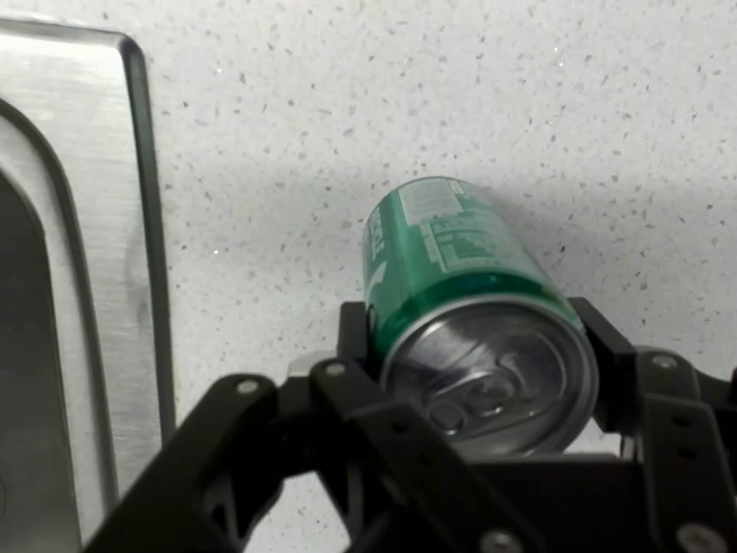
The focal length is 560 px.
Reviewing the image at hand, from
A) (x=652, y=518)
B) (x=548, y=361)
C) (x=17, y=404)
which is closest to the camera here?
(x=652, y=518)

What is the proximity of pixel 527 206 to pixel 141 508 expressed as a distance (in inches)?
7.62

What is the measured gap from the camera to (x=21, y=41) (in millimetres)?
206

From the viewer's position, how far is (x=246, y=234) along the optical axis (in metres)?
0.237

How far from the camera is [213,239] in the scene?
238mm

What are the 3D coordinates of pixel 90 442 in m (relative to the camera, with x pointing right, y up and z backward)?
(-0.132, -0.079, -0.265)

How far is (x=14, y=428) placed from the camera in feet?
1.231

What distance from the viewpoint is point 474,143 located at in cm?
22.8

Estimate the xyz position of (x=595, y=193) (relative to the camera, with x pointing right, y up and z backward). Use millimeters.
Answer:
(94, 34, -236)

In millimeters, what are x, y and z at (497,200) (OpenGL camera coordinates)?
(54, 32, -236)

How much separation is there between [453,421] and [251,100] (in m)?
0.147

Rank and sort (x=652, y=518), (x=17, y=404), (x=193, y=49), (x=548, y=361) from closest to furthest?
(x=652, y=518), (x=548, y=361), (x=193, y=49), (x=17, y=404)

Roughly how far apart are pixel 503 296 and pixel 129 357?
0.607ft

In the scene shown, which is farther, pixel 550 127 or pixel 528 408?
pixel 550 127

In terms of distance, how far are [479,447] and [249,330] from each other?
13.5 centimetres

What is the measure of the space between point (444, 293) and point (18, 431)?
1.197ft

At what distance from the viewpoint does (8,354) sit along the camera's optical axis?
337 mm

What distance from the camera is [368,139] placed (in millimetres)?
226

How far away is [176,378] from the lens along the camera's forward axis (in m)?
0.259

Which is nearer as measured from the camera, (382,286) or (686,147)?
(382,286)

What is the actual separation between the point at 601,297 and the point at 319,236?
0.418ft

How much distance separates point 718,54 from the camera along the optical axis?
219 mm

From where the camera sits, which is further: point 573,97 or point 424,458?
point 573,97
